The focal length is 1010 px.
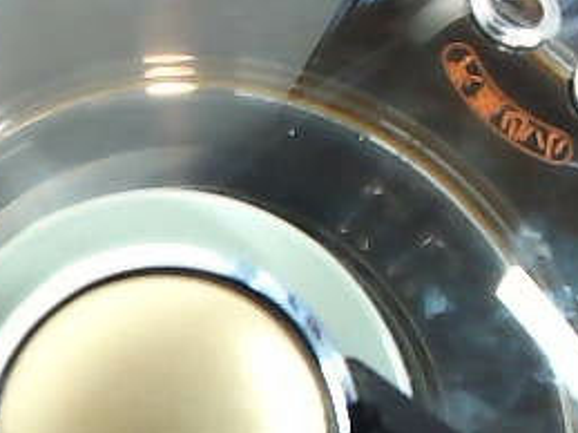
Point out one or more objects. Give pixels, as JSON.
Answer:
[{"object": "glass", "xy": [79, 16]}]

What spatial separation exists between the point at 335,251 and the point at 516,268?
0.117 ft

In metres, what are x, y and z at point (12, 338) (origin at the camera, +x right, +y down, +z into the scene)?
(-0.033, 0.015, 0.118)

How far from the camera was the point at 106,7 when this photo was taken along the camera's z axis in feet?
0.685

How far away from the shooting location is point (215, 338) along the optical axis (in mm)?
119

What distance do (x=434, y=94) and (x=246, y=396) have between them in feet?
0.345

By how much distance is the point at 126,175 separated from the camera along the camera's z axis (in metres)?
0.222

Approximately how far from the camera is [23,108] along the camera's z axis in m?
0.214

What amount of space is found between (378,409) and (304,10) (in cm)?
10.7

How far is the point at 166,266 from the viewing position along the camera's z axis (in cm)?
12.1

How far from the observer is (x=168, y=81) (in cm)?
21.9

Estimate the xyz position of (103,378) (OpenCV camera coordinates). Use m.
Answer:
(-0.022, 0.019, 0.117)

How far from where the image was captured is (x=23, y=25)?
206 millimetres

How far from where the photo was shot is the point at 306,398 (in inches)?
4.71
